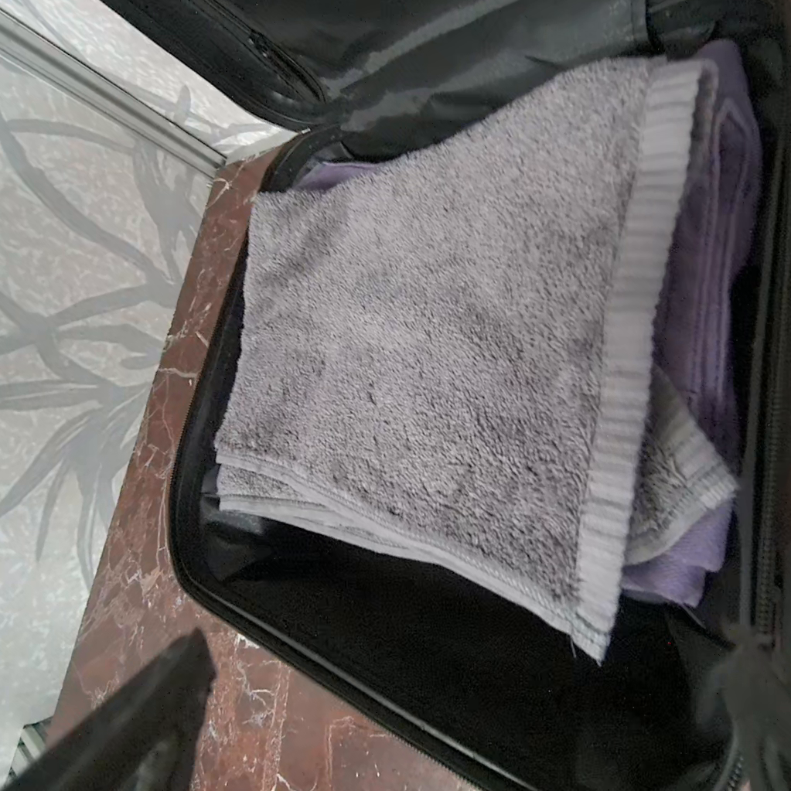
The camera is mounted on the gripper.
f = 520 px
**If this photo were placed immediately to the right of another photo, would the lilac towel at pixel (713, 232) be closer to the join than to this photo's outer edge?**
No

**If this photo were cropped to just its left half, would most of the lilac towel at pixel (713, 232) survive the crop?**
No

